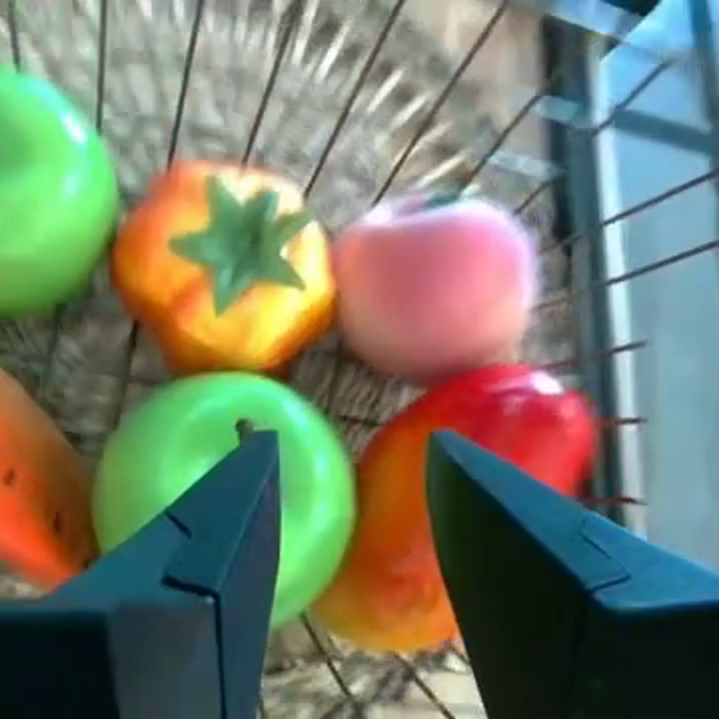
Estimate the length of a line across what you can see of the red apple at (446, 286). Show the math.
Actual span ≈ 6.7 cm
Edges: (341, 297), (535, 278)
Span in pixels = √((535 - 341)² + (297 - 278)²) = 195 px
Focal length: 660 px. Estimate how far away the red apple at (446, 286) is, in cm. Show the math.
Distance from the camera = focal length × actual span / span in pixels = 660 × 6.7 / 195 = 22.7 cm
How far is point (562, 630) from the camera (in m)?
0.064
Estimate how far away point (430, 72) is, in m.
0.333
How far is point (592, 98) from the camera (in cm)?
35.5
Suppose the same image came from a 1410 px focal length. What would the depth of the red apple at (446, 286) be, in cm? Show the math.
Distance from the camera = focal length × actual span / span in pixels = 1410 × 6.7 / 195 = 48.4 cm
